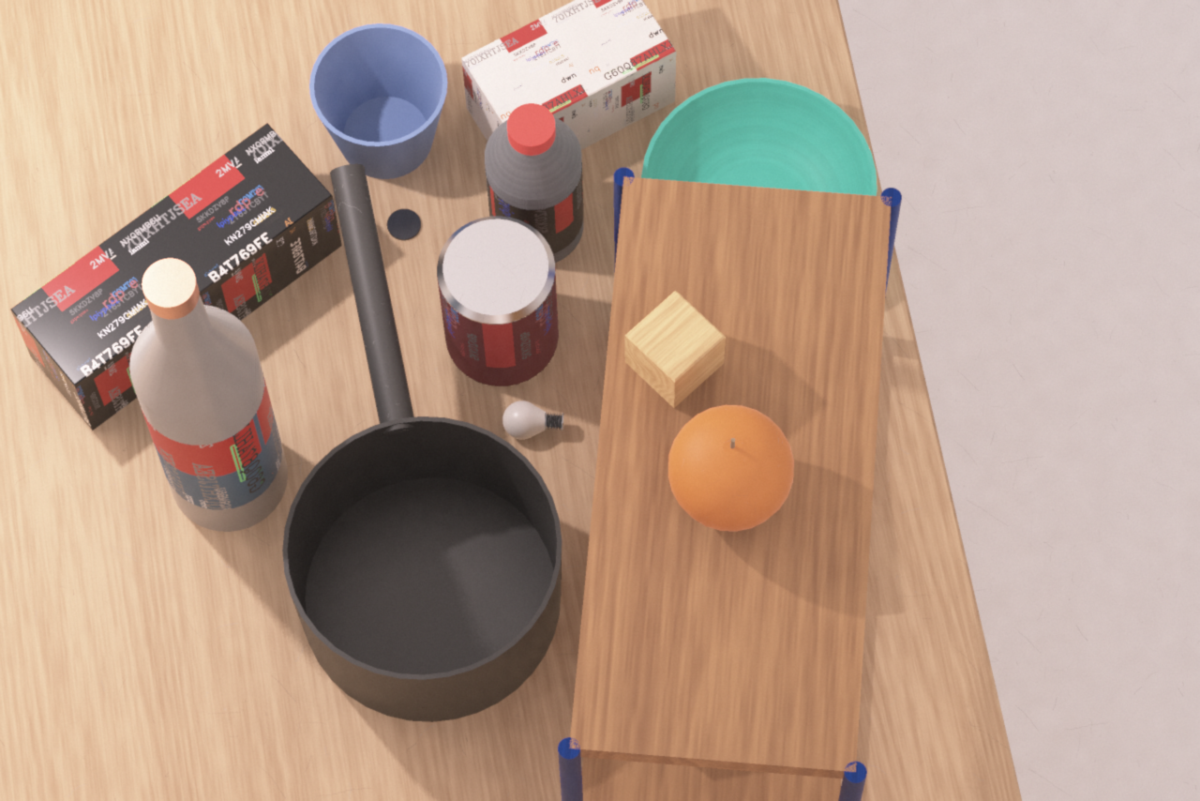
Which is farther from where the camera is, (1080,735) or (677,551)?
(1080,735)

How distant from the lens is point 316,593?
2126mm

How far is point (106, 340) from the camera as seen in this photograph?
2.114m

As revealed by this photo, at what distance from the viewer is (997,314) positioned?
2908mm

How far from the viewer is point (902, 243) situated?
2.935m

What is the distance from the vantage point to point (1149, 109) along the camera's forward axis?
2.982 metres

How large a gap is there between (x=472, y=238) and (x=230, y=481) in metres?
0.214

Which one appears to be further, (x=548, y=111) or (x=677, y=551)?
(x=548, y=111)

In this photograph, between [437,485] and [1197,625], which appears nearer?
[437,485]

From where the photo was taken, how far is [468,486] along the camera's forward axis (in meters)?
2.153

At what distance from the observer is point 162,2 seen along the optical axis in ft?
7.527

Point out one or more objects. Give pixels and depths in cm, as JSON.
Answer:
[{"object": "box", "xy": [576, 69], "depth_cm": 218.9}, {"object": "bulb", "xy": [529, 420], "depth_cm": 214.9}]

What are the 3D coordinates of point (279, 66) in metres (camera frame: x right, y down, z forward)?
(-0.217, -0.226, 2.274)

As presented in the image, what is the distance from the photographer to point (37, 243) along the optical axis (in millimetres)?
2226

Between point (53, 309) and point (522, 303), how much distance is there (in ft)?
0.982

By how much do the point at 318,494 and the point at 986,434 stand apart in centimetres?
92.9

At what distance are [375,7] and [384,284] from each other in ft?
0.911

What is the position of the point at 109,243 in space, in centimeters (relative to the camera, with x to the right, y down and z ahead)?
(-31.3, -10.0, 214.0)
